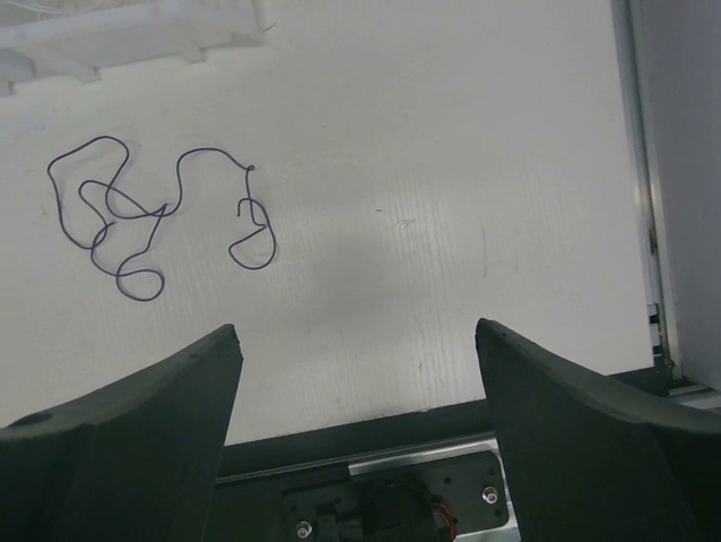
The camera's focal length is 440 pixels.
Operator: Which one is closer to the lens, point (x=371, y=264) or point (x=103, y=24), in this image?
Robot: point (x=103, y=24)
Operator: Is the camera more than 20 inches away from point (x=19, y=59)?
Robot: No.
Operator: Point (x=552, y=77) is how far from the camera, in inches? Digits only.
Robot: 14.6
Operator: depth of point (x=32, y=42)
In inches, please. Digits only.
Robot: 11.5
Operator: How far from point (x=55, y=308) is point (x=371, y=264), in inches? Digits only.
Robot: 10.9
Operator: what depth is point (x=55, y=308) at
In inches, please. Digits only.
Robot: 15.0
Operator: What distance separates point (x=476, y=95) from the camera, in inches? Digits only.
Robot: 14.6
